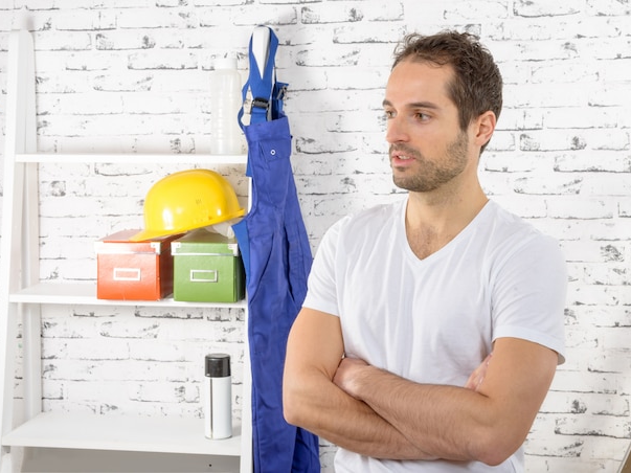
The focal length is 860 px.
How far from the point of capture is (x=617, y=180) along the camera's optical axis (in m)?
3.04

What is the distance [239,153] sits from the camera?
3.06 meters

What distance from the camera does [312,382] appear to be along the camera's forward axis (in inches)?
73.7

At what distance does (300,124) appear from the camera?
316cm

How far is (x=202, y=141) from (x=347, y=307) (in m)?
1.49

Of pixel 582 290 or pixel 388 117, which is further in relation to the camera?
pixel 582 290

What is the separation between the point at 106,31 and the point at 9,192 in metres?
0.70

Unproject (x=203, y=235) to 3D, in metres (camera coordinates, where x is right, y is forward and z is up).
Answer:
(-0.40, 3.05, 0.00)

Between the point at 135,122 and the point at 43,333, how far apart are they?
35.5 inches

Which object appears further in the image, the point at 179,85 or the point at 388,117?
the point at 179,85

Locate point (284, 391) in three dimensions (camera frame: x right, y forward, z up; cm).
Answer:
(-7, 194, -35)

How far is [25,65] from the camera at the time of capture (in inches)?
124

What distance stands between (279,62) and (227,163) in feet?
1.40

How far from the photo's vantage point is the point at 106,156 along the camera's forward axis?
298 centimetres

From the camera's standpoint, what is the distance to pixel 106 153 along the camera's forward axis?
3.26m

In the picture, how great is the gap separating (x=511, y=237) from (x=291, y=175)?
4.32 feet

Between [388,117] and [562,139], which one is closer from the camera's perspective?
[388,117]

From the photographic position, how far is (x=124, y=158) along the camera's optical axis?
296 cm

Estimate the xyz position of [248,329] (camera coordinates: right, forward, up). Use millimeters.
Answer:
(-228, 2908, -315)

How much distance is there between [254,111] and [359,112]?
17.2 inches

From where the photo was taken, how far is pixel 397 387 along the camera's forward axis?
1.74 m
